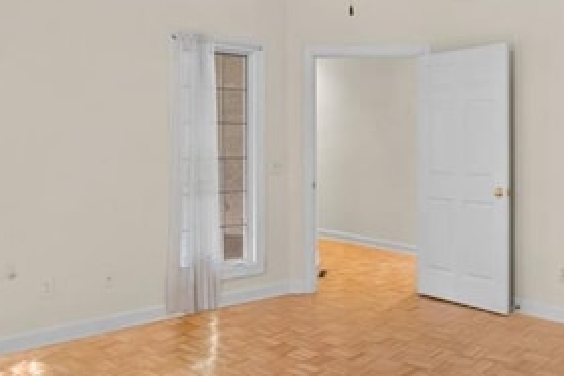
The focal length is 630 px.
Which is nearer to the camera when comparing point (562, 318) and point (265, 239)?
point (562, 318)

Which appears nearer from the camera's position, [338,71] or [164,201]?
[164,201]

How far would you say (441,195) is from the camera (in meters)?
5.02

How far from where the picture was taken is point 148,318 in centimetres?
474

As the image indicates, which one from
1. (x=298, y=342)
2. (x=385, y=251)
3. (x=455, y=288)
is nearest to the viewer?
(x=298, y=342)

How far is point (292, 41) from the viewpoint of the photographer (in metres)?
5.34

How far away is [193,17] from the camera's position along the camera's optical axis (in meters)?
4.84

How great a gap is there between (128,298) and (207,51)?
6.24 ft

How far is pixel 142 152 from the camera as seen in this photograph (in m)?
4.69

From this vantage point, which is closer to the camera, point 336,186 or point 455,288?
point 455,288

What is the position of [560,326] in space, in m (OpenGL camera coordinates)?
(1.97, -0.97, -4.26)

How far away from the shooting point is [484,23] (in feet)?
15.4

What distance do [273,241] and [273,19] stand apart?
1.87m

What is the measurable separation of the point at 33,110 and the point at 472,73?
310 centimetres

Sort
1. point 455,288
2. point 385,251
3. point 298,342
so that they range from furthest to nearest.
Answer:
point 385,251
point 455,288
point 298,342

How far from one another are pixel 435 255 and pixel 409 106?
262cm

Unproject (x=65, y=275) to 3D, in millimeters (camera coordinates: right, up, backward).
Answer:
(-1400, -571, -4403)

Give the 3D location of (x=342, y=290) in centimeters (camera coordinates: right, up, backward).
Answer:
(56, -90, -558)

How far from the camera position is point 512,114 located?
4.60 metres

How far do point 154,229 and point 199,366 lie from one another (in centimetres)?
130

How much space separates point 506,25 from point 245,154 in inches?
92.5

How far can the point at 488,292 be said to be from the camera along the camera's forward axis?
4663 mm

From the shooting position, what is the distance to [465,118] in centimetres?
477
